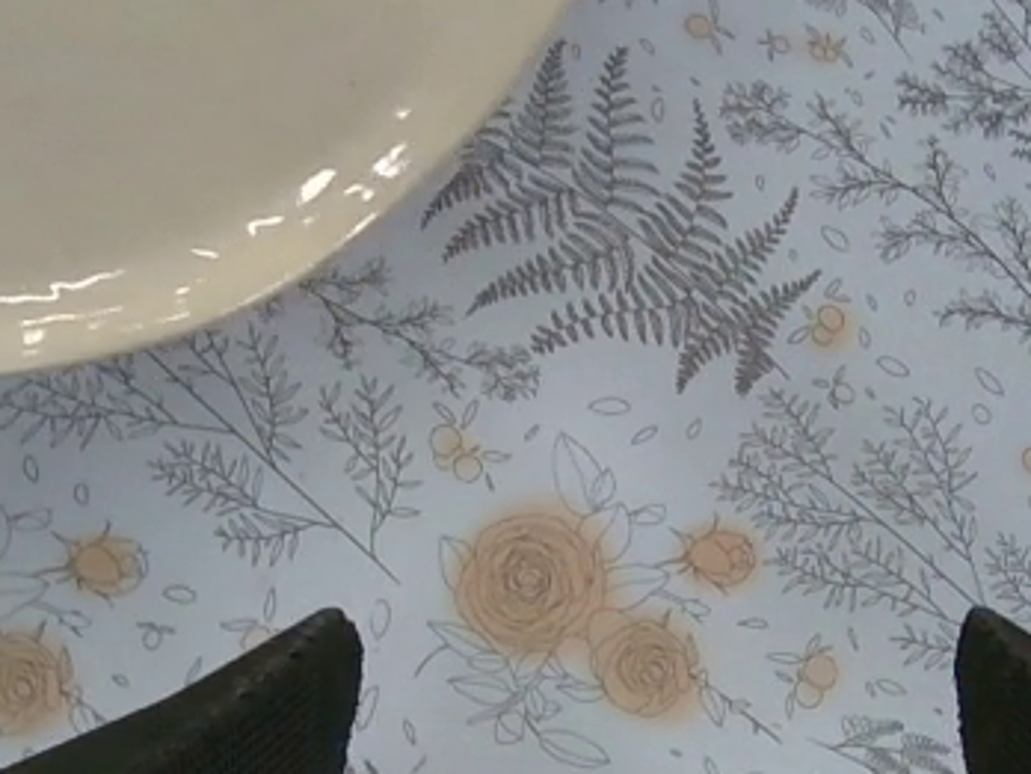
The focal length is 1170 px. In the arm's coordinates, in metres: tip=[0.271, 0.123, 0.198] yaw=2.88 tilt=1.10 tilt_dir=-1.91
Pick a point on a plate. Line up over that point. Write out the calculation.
Plate: pixel (87, 40)
Going straight down, the gripper lands at: (561, 694)
Gap right in the image ≈ -0.090 m
Gap up in the image ≈ 0.098 m
Image right, in the arm's axes = (cos(yaw), sin(yaw)) = (cos(2.88), sin(2.88)) = (-0.966, 0.259)
Image up, in the arm's axes = (-sin(yaw), cos(yaw)) = (-0.259, -0.966)
Move = gap right · image right + gap up · image up = -0.090 · (-0.966, 0.259) + 0.098 · (-0.259, -0.966) = (0.062, -0.118) m
Goal = tip + move = (0.271, 0.123) + (0.062, -0.118) = (0.333, 0.005) m
Distance to move = √(0.062² + (-0.118)²) = 0.133 m
Lined up before the move (within 0.02 m)? 0.133 ≥ 0.02, so no
